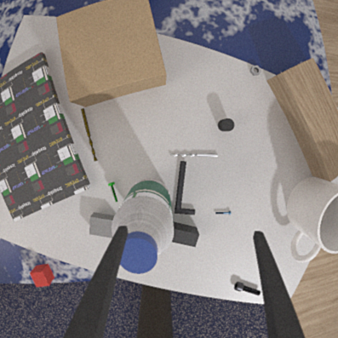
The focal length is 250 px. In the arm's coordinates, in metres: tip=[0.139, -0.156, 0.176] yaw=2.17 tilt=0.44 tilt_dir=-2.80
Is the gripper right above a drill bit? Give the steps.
Drill bit: at (195, 154)
Where the gripper would land: (175, 178)
Error right in the image ~ 0.025 m
Error up in the image ~ 0.033 m
Image right, in the arm's axes = (cos(yaw), sin(yaw)) = (cos(2.17), sin(2.17)) = (-0.564, 0.826)
Image up, in the arm's axes = (-sin(yaw), cos(yaw)) = (-0.826, -0.564)
Move = error right * image right + error up * image up = 0.025 * (-0.564, 0.826) + 0.033 * (-0.826, -0.564) = (-0.041, 0.002) m
Goal = tip + move = (0.139, -0.156) + (-0.041, 0.002) = (0.098, -0.154) m
Length of the move = sqrt((-0.041)**2 + 0.002**2) = 0.041 m
Lined up (within 0.02 m)? 0.041 >= 0.02, so no
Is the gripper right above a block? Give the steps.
Block: at (185, 234)
Where the gripper would land: (175, 178)
Error right in the image ~ 0.012 m
Error up in the image ~ -0.069 m
Image right, in the arm's axes = (cos(yaw), sin(yaw)) = (cos(2.17), sin(2.17)) = (-0.564, 0.826)
Image up, in the arm's axes = (-sin(yaw), cos(yaw)) = (-0.826, -0.564)
Move = error right * image right + error up * image up = 0.012 * (-0.564, 0.826) + (-0.069) * (-0.826, -0.564) = (0.050, 0.049) m
Goal = tip + move = (0.139, -0.156) + (0.050, 0.049) = (0.189, -0.107) m
Length of the move = sqrt(0.050**2 + 0.049**2) = 0.070 m
Lined up (within 0.02 m)? 0.070 >= 0.02, so no
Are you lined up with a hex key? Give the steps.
Hex key: at (179, 192)
Where the gripper would land: (175, 178)
Error right in the image ~ 0.005 m
Error up in the image ~ -0.017 m
Image right, in the arm's axes = (cos(yaw), sin(yaw)) = (cos(2.17), sin(2.17)) = (-0.564, 0.826)
Image up, in the arm's axes = (-sin(yaw), cos(yaw)) = (-0.826, -0.564)
Move = error right * image right + error up * image up = 0.005 * (-0.564, 0.826) + (-0.017) * (-0.826, -0.564) = (0.011, 0.014) m
Goal = tip + move = (0.139, -0.156) + (0.011, 0.014) = (0.150, -0.142) m
Length of the move = sqrt(0.011**2 + 0.014**2) = 0.018 m
Lined up (within 0.02 m)? 0.018 < 0.02, so yes
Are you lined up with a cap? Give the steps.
Cap: at (226, 124)
Where the gripper would land: (175, 178)
Error right in the image ~ 0.058 m
Error up in the image ~ 0.073 m
Image right, in the arm's axes = (cos(yaw), sin(yaw)) = (cos(2.17), sin(2.17)) = (-0.564, 0.826)
Image up, in the arm's axes = (-sin(yaw), cos(yaw)) = (-0.826, -0.564)
Move = error right * image right + error up * image up = 0.058 * (-0.564, 0.826) + 0.073 * (-0.826, -0.564) = (-0.093, 0.007) m
Goal = tip + move = (0.139, -0.156) + (-0.093, 0.007) = (0.046, -0.149) m
Length of the move = sqrt((-0.093)**2 + 0.007**2) = 0.093 m
Lined up (within 0.02 m)? 0.093 >= 0.02, so no
